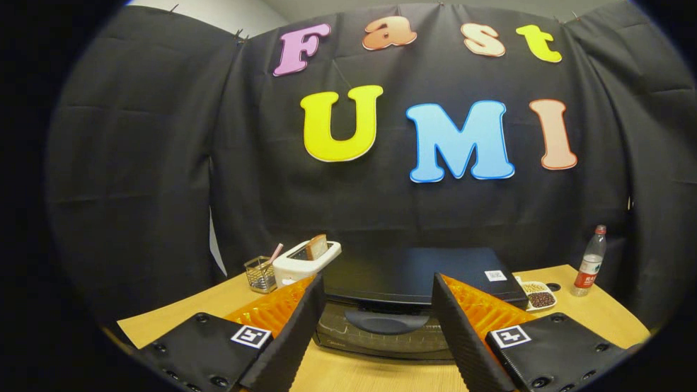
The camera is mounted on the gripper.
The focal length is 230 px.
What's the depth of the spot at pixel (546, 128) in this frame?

about 56.8 centimeters

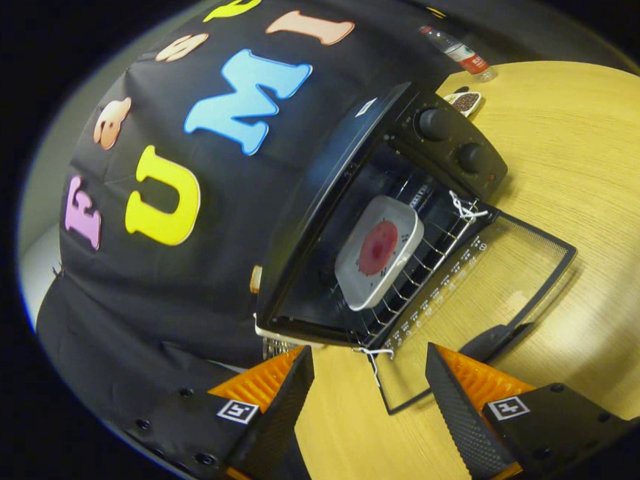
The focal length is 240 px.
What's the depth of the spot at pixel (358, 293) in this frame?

about 27.6 centimeters

